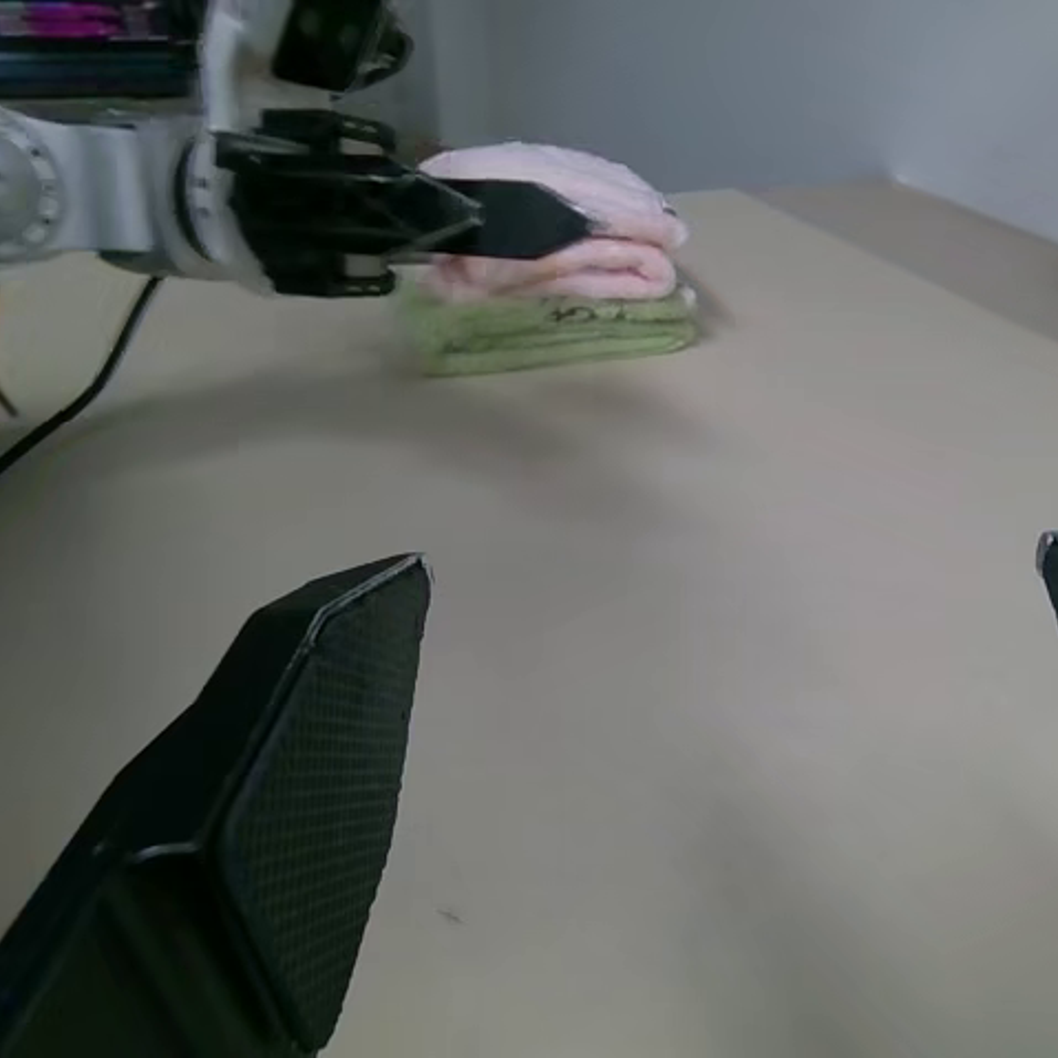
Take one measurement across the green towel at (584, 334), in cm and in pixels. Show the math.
Physical size ~ 16.6 cm
Edges: (409, 333), (696, 335)
Size in pixels = sqrt((696 - 409)**2 + (335 - 333)**2) = 287 px
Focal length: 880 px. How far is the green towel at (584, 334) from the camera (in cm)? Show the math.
Distance from the camera = focal length * physical size / size in pixels = 880 * 16.6 / 287 = 50.9 cm
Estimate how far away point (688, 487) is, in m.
0.40
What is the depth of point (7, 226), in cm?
32.1
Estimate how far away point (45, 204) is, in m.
0.33
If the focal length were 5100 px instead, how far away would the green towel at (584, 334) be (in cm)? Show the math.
Distance from the camera = focal length * physical size / size in pixels = 5100 * 16.6 / 287 = 295.0 cm
